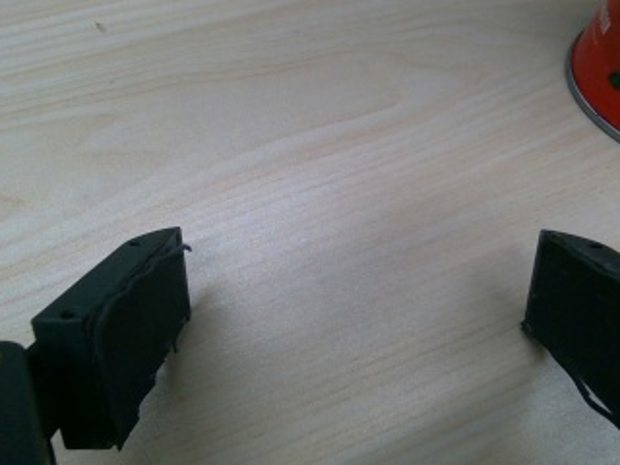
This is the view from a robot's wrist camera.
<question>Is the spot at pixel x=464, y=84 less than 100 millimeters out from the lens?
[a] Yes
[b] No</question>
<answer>b</answer>
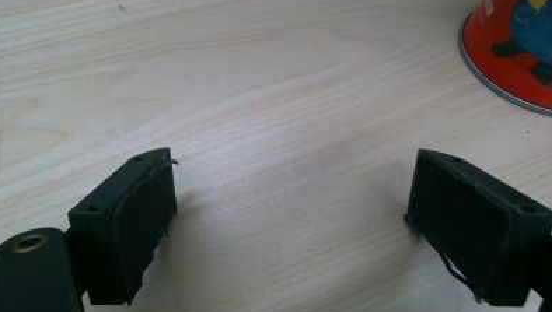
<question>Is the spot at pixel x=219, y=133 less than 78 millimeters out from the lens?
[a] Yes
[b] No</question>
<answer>b</answer>
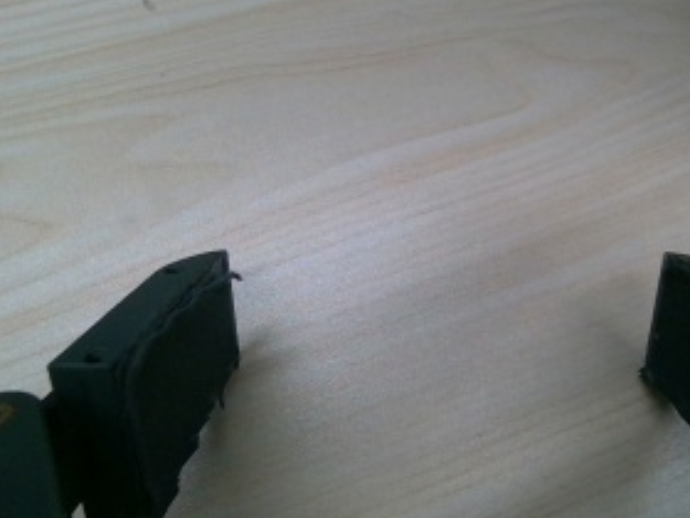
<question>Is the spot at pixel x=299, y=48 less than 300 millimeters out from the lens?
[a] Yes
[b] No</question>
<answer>a</answer>
